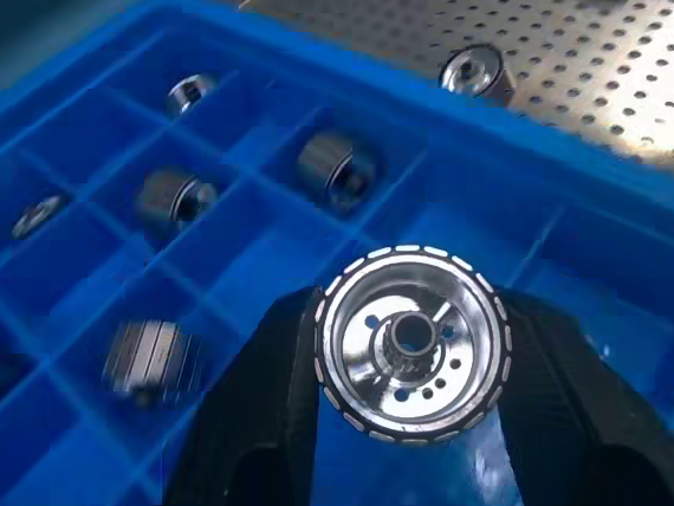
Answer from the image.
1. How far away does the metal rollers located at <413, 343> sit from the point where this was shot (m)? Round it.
~0.09 meters
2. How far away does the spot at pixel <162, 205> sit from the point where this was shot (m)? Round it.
~0.20 meters
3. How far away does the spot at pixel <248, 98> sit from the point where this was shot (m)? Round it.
~0.24 meters
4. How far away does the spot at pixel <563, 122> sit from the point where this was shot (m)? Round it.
~0.24 meters
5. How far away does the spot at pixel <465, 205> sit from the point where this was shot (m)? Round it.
~0.20 meters
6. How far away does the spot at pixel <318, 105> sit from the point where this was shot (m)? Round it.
~0.22 meters
